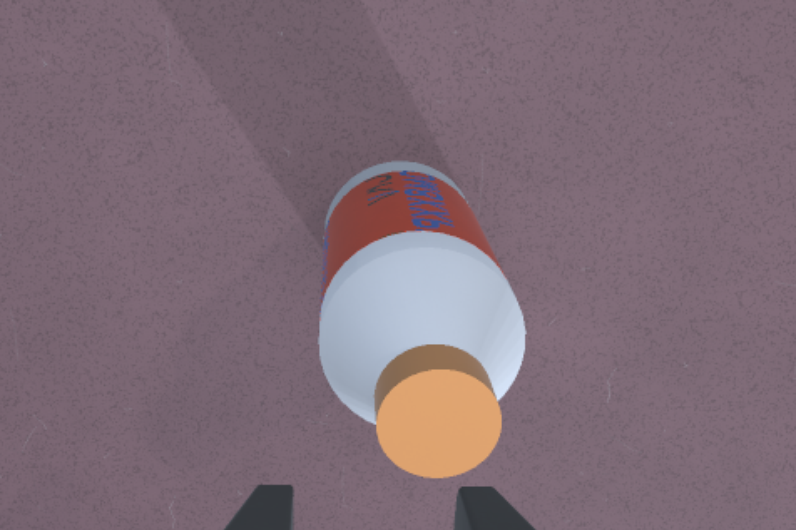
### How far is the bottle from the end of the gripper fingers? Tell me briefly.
That's about 8 cm.

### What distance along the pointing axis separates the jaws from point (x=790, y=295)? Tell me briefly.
It's 19 cm.

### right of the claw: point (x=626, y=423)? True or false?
true

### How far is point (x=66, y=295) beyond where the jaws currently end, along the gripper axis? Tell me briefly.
Something like 20 cm.

